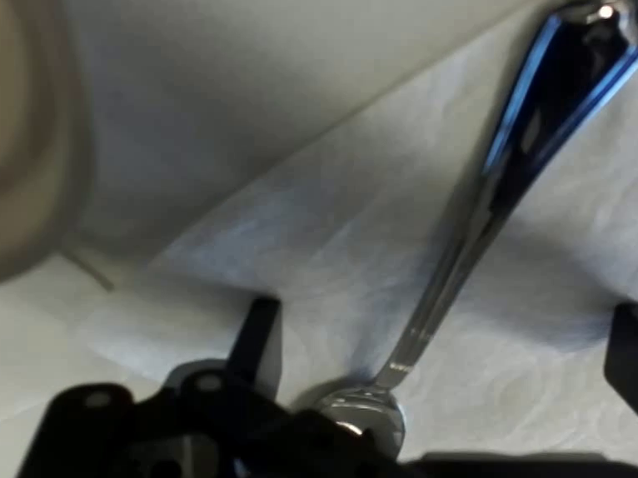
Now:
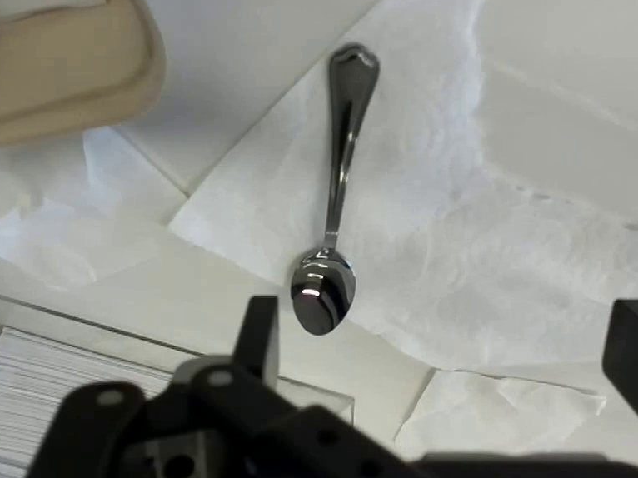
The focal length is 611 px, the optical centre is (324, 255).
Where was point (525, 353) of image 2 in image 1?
out of view
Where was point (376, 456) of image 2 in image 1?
on the gripper
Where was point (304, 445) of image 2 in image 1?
on the gripper
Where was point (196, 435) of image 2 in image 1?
on the gripper
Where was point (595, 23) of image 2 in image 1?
out of view
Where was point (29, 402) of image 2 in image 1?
out of view
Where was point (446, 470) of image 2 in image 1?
on the gripper
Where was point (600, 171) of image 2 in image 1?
out of view
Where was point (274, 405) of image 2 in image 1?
on the gripper
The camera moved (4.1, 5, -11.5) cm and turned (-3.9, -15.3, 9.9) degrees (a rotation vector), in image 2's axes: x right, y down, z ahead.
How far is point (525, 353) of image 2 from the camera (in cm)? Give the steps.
Same point in image 1: out of view, so can't triangulate
Estimated depth ~ 38.7 cm
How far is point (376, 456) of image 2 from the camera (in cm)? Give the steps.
Same point in image 1: it moves with the camera, so can't triangulate
Estimated depth ~ 8.7 cm
